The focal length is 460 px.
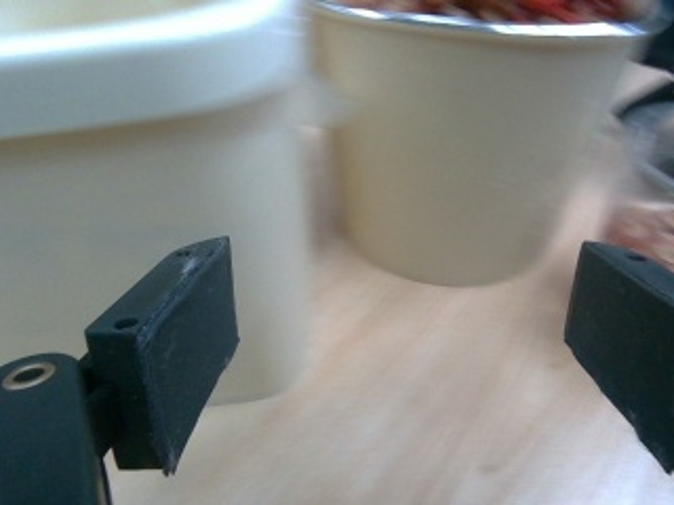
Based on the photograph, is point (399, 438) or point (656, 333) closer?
point (656, 333)

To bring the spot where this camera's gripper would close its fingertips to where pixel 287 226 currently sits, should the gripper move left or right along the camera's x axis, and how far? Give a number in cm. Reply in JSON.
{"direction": "left", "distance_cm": 3.1}

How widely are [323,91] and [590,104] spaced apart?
4.41 inches

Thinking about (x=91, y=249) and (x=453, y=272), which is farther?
(x=453, y=272)

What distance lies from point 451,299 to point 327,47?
13.4cm

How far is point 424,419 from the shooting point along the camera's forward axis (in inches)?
7.45

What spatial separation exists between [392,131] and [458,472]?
141mm

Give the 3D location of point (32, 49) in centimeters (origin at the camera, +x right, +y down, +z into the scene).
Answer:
(-6.1, -4.1, 9.4)

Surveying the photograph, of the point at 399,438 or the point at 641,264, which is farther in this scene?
the point at 399,438

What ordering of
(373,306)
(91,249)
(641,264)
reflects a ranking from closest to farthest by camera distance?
(641,264)
(91,249)
(373,306)

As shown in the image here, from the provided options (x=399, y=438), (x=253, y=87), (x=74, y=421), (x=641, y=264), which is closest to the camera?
(x=74, y=421)

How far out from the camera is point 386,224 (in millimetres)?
232

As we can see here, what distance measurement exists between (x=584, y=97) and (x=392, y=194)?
9.0 cm

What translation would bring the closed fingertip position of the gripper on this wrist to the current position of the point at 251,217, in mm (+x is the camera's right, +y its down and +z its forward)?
(-40, -18, 24)

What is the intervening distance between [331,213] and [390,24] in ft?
0.455

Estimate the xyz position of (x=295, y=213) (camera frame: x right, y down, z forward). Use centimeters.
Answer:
(-1.3, -1.3, 15.2)

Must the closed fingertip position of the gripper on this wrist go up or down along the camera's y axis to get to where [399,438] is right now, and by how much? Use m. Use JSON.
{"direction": "down", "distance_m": 0.068}

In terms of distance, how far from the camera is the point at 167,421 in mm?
70

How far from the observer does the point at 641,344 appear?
72 millimetres

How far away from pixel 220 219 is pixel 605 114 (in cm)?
16.7

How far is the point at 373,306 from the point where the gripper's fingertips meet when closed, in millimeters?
122

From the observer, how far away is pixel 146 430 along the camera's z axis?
0.068 meters

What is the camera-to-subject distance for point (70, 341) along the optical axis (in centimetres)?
16.4

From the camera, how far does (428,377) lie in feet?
0.667

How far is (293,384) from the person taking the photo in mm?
201

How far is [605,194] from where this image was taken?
0.956 ft

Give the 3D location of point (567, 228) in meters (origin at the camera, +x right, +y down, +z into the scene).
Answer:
(0.140, -0.015, 0.270)
